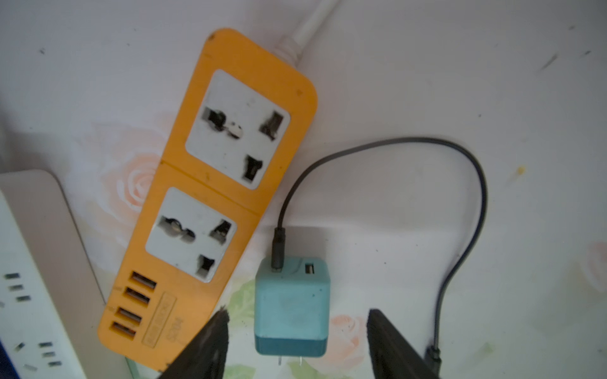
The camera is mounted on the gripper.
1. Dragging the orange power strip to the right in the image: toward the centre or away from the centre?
toward the centre
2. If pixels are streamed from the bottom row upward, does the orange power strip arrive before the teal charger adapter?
no
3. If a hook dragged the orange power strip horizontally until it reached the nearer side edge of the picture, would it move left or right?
left
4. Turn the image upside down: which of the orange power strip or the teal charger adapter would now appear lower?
the orange power strip
